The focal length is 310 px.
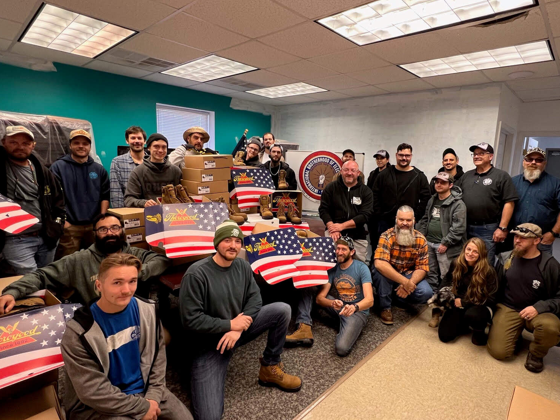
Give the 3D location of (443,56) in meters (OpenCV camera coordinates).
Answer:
(1.90, -1.78, 3.44)

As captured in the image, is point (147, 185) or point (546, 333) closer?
point (546, 333)

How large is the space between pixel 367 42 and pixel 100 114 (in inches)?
175

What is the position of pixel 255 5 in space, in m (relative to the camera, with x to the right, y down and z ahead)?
(-0.19, -1.68, 2.59)

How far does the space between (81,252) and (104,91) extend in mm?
4164

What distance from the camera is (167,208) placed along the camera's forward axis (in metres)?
2.52

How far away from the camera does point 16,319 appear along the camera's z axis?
1.60 metres

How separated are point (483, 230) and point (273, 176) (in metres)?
2.51

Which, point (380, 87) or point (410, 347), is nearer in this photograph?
point (410, 347)

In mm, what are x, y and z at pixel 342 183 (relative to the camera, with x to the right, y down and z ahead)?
(745, -308, 3588)

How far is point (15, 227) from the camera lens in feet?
5.46

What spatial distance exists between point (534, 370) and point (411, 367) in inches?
37.8

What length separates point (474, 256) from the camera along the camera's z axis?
8.39ft

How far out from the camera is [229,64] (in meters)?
4.57

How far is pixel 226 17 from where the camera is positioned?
2.89 meters

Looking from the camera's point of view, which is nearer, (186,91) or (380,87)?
(380,87)

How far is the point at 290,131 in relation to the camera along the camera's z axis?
313 inches

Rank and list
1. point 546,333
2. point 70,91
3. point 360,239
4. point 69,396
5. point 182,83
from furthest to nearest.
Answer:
point 182,83, point 70,91, point 360,239, point 546,333, point 69,396

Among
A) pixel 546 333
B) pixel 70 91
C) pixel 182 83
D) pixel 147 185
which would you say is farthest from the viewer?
pixel 182 83

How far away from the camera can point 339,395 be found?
2.09 metres

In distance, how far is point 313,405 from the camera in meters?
2.02

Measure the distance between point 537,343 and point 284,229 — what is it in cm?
221

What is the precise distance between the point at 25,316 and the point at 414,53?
401 cm
